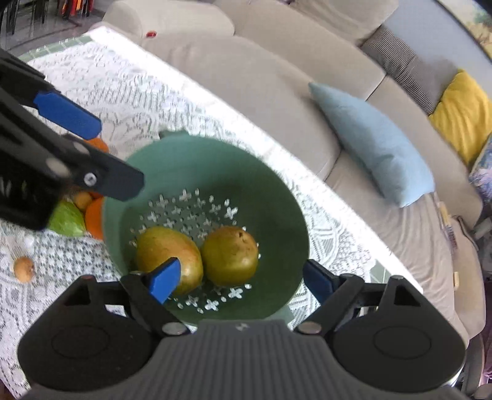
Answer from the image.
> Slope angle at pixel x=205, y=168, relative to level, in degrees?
79
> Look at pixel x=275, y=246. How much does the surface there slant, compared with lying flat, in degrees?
74
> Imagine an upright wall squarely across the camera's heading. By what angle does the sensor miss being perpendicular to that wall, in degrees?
44
